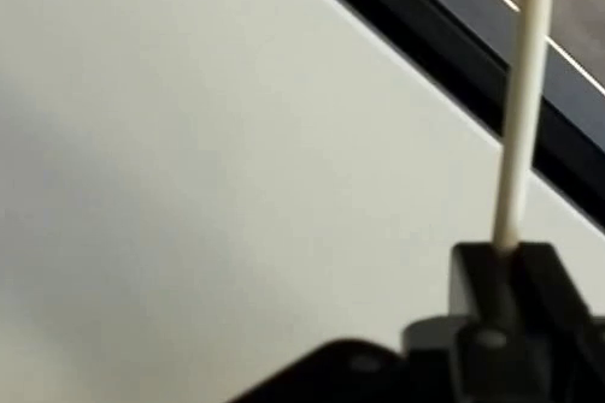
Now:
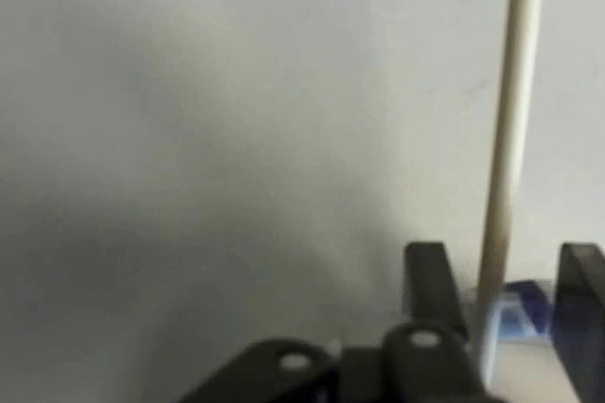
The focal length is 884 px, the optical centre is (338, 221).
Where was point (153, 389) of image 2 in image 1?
out of view
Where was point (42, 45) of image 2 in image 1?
[9, 327]
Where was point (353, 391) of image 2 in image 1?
on the gripper
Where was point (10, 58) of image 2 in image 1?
out of view
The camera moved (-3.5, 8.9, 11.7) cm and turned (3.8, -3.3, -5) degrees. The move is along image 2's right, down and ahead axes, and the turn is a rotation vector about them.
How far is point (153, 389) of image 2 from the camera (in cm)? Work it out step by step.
In image 1: out of view, so can't triangulate
Depth by eye ≈ 22.6 cm
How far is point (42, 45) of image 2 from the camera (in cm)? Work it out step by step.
In image 1: (9, 327)
Lens distortion: small
With the camera's turn undone = (9, 327) rotated by (-3.8, 3.3, 5) degrees = (53, 358)
Parallax in y = 358 − 45 = 313 px
Pixels from centre = 358 − 221 = 137 px
Depth = (focal length × move down − pixels from centre × move ahead) ÷ parallax = (884 × 8.9 − 137 × 11.7) ÷ 313 = (7867.6 − 1602.9) ÷ 313 = 6264.7 ÷ 313 = 20.0 cm
